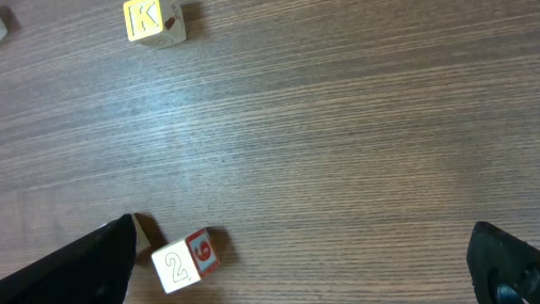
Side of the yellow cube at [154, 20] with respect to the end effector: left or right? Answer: That's left.
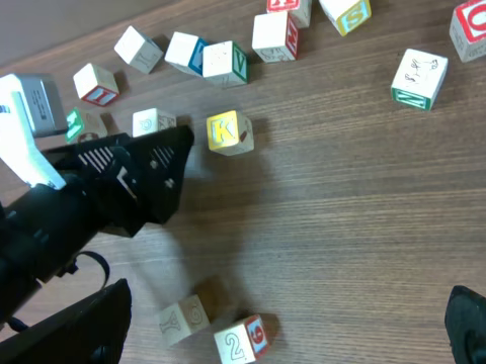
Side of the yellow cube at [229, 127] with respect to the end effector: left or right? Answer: That's left.
